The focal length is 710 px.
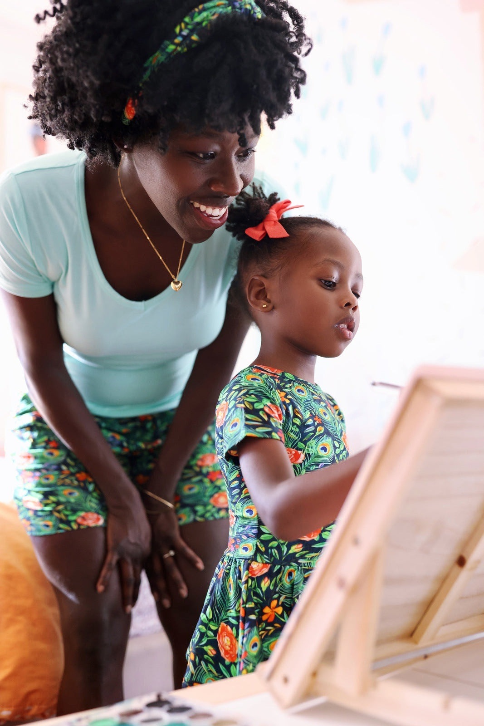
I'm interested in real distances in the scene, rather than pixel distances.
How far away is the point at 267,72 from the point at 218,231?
320 mm

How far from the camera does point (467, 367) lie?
0.48 m

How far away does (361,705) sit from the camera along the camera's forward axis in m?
0.52

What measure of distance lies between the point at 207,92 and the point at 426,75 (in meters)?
1.57

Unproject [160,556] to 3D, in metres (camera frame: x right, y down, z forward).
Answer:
(-0.16, 0.37, 1.35)

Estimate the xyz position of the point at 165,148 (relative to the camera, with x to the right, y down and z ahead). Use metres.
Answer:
(-0.11, -0.31, 1.03)

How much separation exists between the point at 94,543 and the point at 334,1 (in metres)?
2.08

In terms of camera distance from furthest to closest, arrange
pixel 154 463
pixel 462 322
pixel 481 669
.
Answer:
pixel 462 322, pixel 154 463, pixel 481 669

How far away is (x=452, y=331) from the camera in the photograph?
227 cm

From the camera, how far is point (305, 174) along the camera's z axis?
103 inches

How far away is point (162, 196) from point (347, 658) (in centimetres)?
78

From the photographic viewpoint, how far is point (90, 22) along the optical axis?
100cm

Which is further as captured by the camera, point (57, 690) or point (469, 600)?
point (57, 690)

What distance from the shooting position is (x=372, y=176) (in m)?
2.46

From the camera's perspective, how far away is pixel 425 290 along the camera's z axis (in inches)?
91.7

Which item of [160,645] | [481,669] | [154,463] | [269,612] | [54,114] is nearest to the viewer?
[481,669]

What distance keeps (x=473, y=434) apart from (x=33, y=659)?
1.09 metres

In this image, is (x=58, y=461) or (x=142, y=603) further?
(x=142, y=603)

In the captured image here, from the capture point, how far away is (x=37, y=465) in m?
1.32

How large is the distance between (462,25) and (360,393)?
4.01ft

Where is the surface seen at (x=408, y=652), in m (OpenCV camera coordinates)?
(0.15, 0.25, 0.62)

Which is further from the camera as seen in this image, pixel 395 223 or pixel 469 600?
pixel 395 223

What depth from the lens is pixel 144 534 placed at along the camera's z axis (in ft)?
4.31
